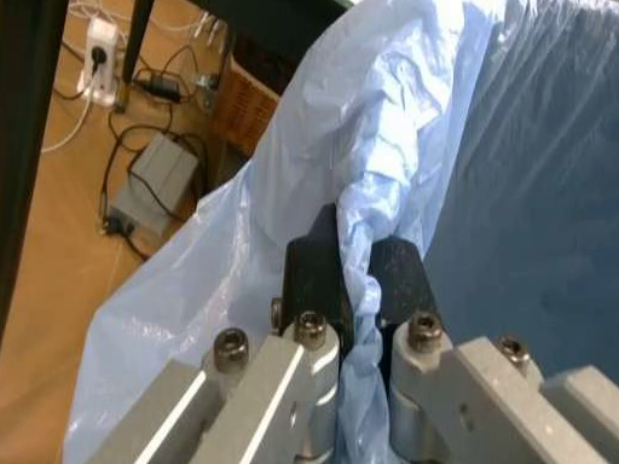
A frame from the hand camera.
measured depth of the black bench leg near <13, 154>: 32.5 centimetres.
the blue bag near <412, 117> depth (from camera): 10.3 centimetres.
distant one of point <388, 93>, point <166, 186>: Point <166, 186>.
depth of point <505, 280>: 21.8 centimetres.
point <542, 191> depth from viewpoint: 19.0 centimetres.
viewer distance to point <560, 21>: 14.7 centimetres.
